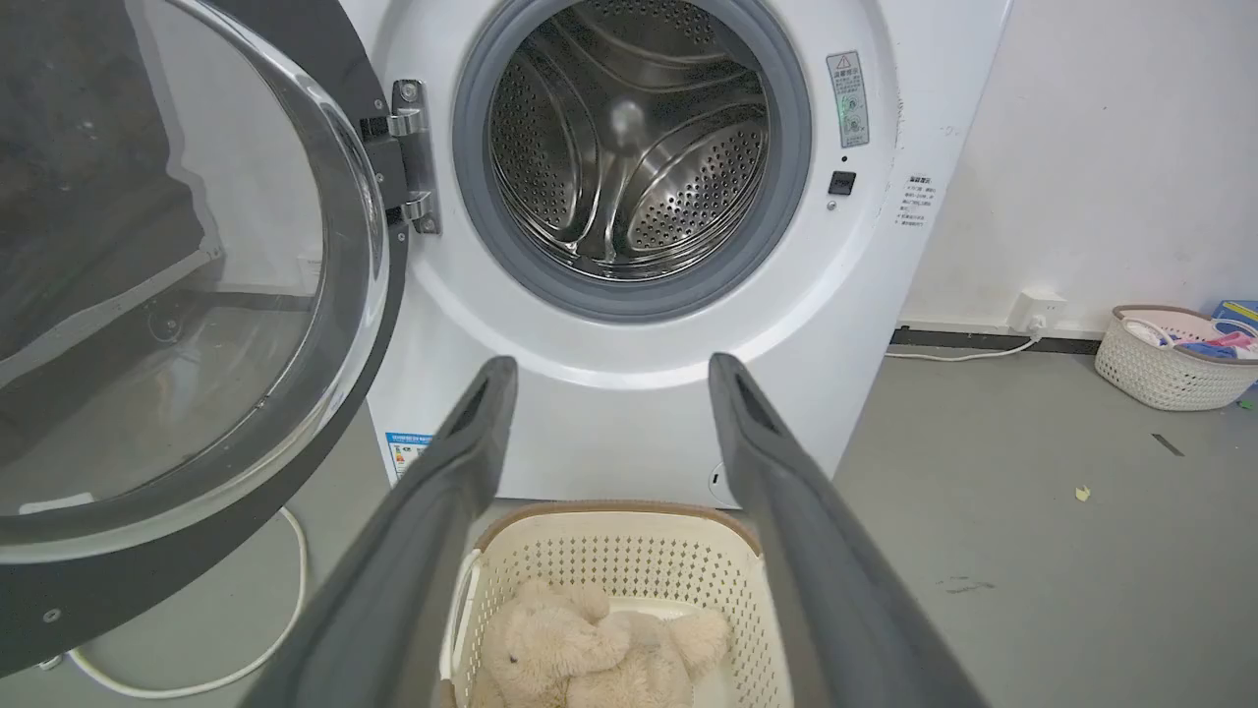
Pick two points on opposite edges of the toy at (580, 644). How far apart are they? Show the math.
True size ~ 24.3 cm
Opposite edges: (482, 644), (727, 644)
Apparent size = 727 - 482 = 245 px
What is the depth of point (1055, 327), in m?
1.10
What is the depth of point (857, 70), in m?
0.40
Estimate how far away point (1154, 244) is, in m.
1.00
